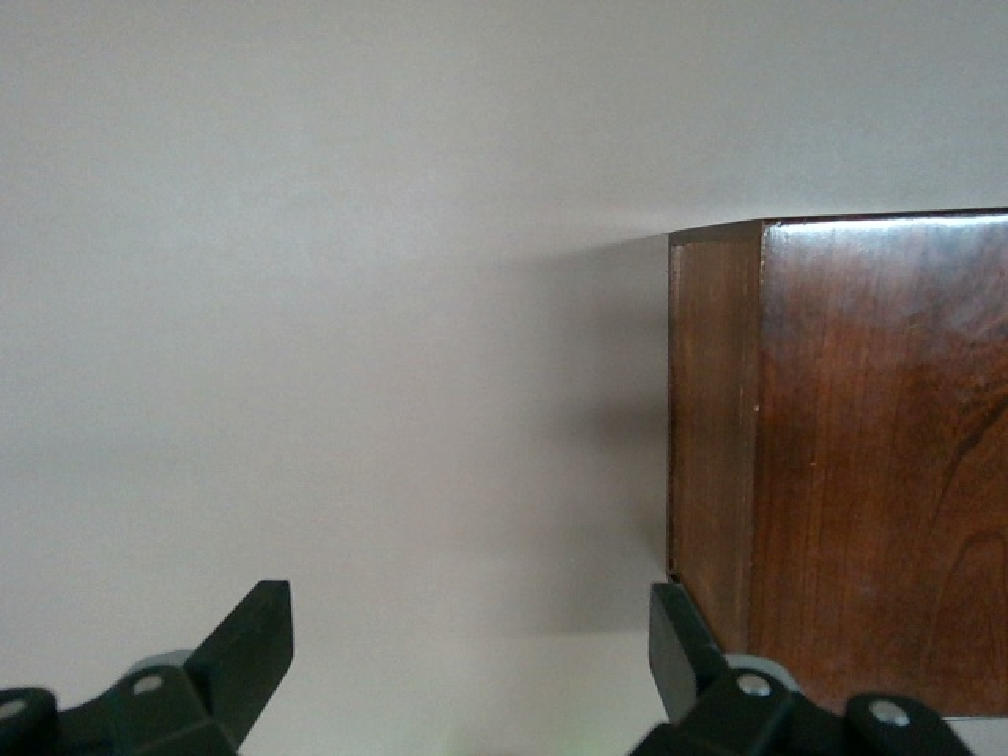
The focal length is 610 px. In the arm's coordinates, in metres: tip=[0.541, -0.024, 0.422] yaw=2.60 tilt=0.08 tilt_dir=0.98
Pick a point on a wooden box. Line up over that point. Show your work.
Wooden box: pixel (838, 345)
Going straight down, the gripper lands at: (499, 375)
Gap right in the picture ≈ 0.212 m
Gap up in the picture ≈ 0.047 m
Picture right, in the arm's axes = (cos(yaw), sin(yaw)) = (cos(2.60), sin(2.60)) = (-0.857, 0.516)
Picture up, in the arm's axes = (-sin(yaw), cos(yaw)) = (-0.516, -0.857)
Move = gap right × picture right + gap up × picture up = 0.212 × (-0.857, 0.516) + 0.047 × (-0.516, -0.857) = (-0.206, 0.069) m
New position = tip + move = (0.541, -0.024) + (-0.206, 0.069) = (0.335, 0.045) m
Length of the move = √((-0.206)² + 0.069²) = 0.217 m
Lined up to begin with (within 0.02 m)? 0.217 ≥ 0.02, so no
